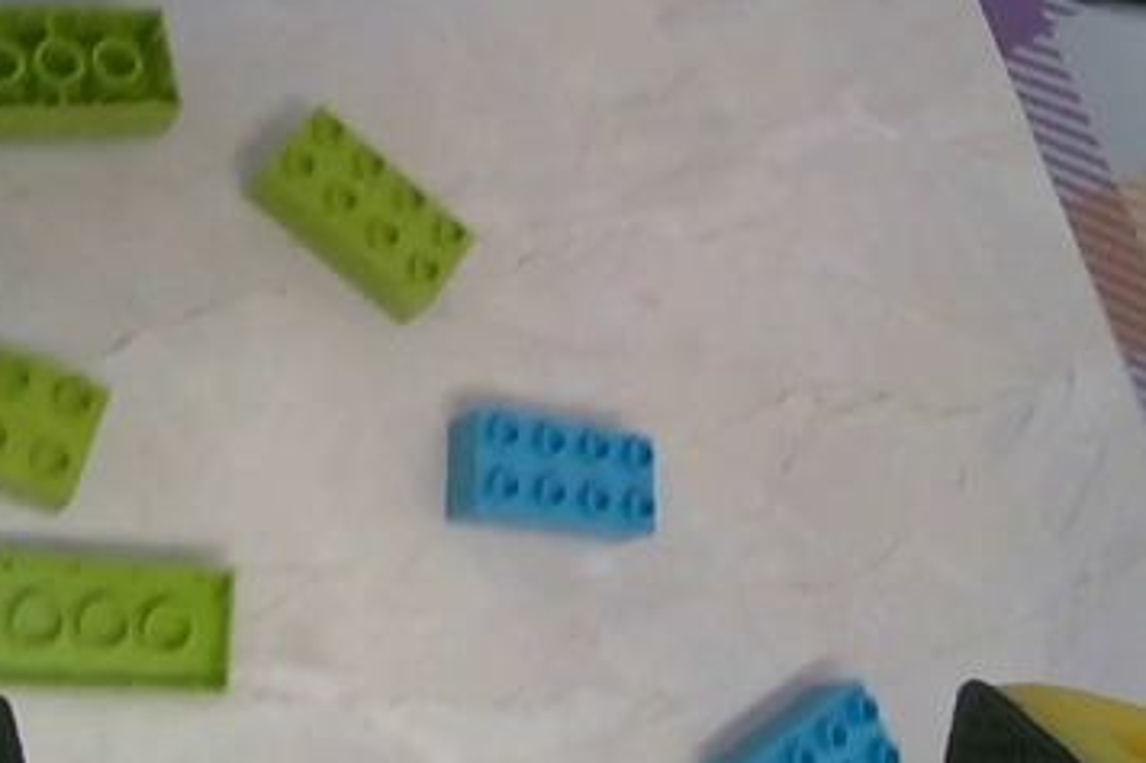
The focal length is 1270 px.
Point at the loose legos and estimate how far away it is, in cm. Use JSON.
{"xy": [552, 471], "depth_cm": 38.0}
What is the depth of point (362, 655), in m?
0.351
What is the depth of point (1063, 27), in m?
0.656
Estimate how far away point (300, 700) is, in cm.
33.9
